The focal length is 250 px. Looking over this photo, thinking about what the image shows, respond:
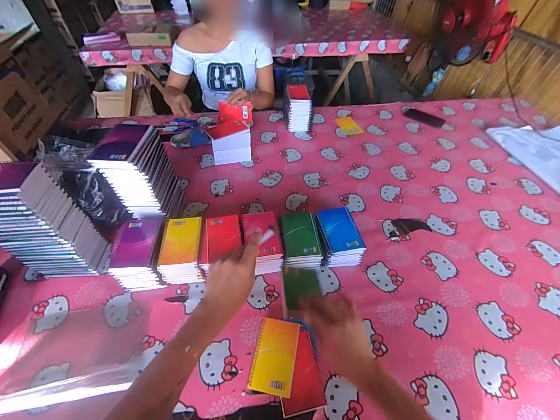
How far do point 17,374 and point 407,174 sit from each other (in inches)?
46.19

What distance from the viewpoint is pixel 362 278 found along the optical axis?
0.651m

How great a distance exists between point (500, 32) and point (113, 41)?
8.184ft

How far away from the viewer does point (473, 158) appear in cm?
101.8

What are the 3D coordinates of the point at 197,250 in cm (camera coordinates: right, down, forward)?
(-19.2, 9.4, 59.0)

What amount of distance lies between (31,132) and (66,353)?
2.669 feet

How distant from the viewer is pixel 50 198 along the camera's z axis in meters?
0.509

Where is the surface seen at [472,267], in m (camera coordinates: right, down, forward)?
(0.521, 0.156, 0.685)

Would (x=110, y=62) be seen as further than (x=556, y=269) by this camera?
Yes

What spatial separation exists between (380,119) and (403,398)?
1.105 m

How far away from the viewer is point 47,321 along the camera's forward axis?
0.567 meters

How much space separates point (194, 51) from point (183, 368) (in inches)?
47.46

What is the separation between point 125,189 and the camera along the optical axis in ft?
1.943

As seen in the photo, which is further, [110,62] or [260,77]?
[110,62]

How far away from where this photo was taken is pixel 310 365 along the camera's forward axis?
0.500m

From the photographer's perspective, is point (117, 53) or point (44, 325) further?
point (117, 53)

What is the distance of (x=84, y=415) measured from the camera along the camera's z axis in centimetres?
47.0

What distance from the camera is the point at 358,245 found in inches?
24.18

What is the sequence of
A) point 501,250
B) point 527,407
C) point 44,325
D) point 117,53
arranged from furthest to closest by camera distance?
point 117,53 → point 501,250 → point 44,325 → point 527,407

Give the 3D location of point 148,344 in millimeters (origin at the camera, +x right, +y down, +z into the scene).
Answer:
(-280, 287, 539)

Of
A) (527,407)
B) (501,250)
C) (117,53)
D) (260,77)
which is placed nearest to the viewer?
(527,407)

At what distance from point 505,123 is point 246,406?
4.969 ft

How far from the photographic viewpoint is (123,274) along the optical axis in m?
0.569
